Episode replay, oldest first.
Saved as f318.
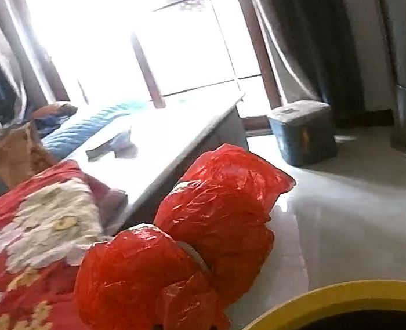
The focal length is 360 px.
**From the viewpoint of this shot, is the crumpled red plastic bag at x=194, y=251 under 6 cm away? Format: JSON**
{"result": false}

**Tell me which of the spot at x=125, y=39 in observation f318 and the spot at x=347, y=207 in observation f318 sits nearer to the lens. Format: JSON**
{"result": "spot at x=347, y=207 in observation f318"}

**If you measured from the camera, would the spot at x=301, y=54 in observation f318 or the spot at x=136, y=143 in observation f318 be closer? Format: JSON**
{"result": "spot at x=136, y=143 in observation f318"}

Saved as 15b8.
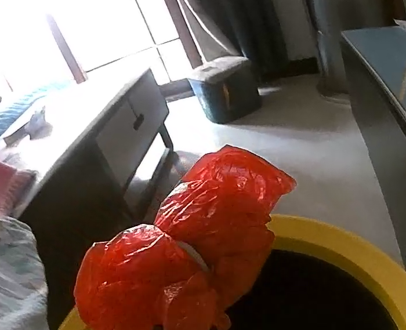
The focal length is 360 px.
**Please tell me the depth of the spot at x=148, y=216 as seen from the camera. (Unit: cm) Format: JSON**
{"result_cm": 124}

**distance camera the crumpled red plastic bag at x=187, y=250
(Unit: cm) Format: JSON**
{"result_cm": 12}

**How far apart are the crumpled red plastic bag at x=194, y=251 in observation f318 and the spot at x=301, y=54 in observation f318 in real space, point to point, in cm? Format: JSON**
{"result_cm": 174}

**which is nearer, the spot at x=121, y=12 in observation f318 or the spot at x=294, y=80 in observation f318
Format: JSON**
{"result": "spot at x=294, y=80 in observation f318"}

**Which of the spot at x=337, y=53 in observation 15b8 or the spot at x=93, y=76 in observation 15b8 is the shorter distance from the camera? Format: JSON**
{"result": "spot at x=337, y=53 in observation 15b8"}

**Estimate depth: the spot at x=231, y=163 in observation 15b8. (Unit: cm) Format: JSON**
{"result_cm": 17}

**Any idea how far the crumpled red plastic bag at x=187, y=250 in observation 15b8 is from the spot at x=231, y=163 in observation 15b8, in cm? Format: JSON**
{"result_cm": 6}

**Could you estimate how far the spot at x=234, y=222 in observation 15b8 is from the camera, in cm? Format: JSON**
{"result_cm": 14}

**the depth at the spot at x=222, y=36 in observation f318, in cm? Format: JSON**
{"result_cm": 218}

